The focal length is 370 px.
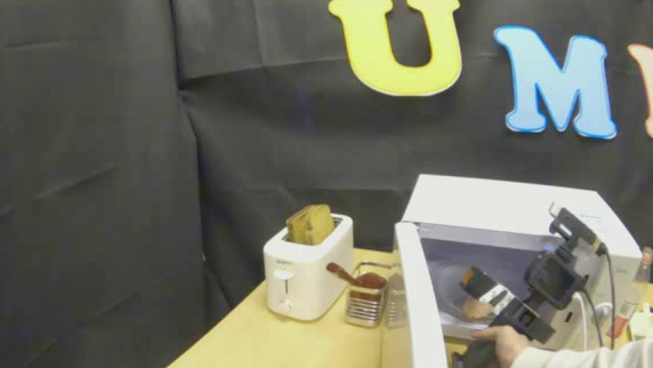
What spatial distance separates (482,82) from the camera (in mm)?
895

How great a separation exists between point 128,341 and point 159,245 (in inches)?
12.86

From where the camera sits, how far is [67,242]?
2.145 ft

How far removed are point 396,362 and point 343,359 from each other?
0.249m

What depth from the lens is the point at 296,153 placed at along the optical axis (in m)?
1.067

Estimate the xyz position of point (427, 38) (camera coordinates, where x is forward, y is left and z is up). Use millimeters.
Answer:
(898, -307, 438)

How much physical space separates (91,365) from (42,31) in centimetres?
97.5

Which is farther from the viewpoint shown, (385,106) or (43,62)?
(385,106)

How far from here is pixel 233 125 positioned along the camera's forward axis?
107.3 cm

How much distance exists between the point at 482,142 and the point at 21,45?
3.839 ft

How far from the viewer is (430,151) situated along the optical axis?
0.983m

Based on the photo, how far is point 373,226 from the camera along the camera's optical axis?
1084 millimetres

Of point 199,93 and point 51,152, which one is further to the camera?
point 199,93

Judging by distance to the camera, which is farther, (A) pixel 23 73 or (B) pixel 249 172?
(B) pixel 249 172

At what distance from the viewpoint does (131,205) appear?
2.761ft

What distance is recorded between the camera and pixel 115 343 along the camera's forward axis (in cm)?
74.7

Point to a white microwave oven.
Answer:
[510, 244]

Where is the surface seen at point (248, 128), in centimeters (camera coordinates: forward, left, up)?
(106.9, 22.7, 19.1)

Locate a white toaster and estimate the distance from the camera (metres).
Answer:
(307, 268), 0.657 metres
